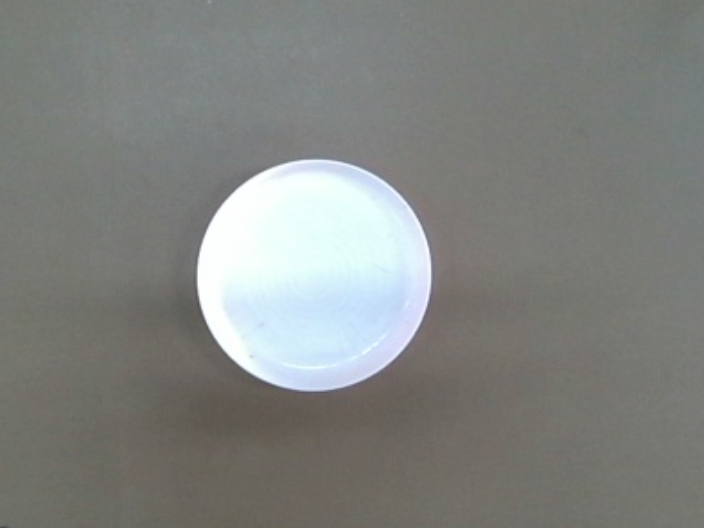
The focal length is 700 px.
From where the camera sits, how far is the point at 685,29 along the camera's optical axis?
581 mm

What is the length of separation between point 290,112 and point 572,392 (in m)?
0.335

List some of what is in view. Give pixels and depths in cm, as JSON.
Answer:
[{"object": "pink plate", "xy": [316, 273], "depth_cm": 56.6}]

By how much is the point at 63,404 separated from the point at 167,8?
13.07 inches

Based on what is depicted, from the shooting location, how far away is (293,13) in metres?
0.540

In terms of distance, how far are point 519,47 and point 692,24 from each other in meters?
0.135

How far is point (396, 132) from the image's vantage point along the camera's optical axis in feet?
1.846

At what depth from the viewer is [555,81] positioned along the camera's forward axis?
57.3 centimetres

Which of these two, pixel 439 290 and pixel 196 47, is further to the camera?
pixel 439 290

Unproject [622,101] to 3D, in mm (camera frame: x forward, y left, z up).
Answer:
(583, -212, 128)

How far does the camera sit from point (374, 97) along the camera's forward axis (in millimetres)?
557

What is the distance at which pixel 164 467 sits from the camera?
0.576 m

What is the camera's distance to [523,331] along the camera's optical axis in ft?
1.968

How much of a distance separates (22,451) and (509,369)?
16.57 inches

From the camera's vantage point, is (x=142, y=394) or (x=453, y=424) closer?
(x=142, y=394)

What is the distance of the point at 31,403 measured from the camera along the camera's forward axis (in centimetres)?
55.3

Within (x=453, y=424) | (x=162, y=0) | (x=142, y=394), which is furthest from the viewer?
(x=453, y=424)

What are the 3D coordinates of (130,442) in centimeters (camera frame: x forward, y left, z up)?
(56.9, 18.9, -15.3)
